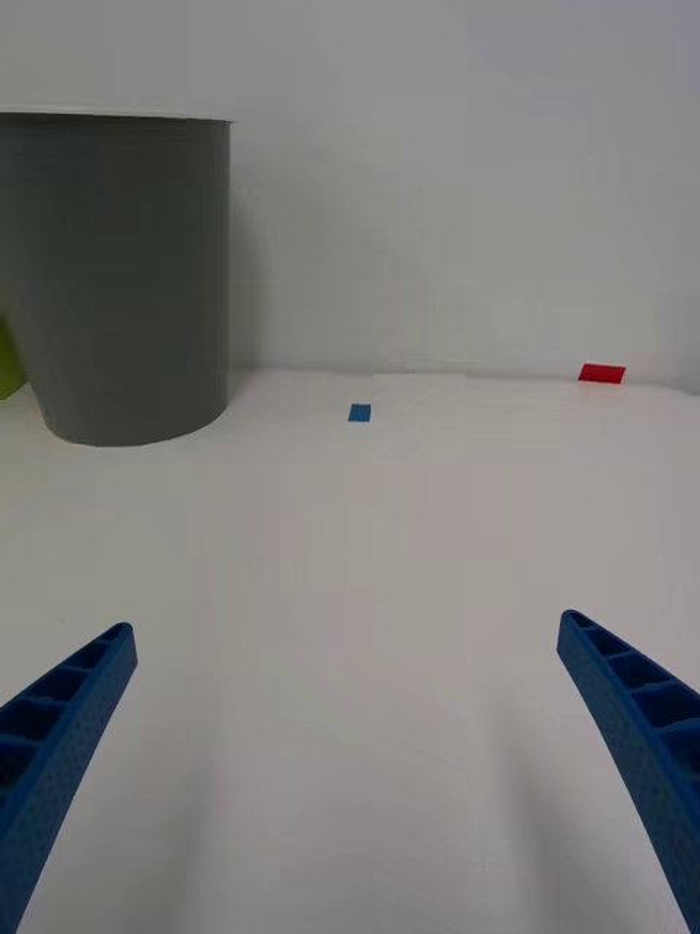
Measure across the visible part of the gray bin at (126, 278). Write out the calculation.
Actual size ≈ 22.5 cm
Edge pixels: (115, 117), (115, 445)
Size in the image = 445 − 117 = 328 px
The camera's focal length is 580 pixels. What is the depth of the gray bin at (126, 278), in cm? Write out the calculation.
Distance = focal length × actual size ÷ size in the image = 580 × 22.5 ÷ 328 = 39.8 cm
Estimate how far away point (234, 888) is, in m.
0.184
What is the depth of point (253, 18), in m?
0.448
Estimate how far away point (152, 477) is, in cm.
41.1
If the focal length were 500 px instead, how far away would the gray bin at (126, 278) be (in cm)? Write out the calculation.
Distance = focal length × actual size ÷ size in the image = 500 × 22.5 ÷ 328 = 34.3 cm
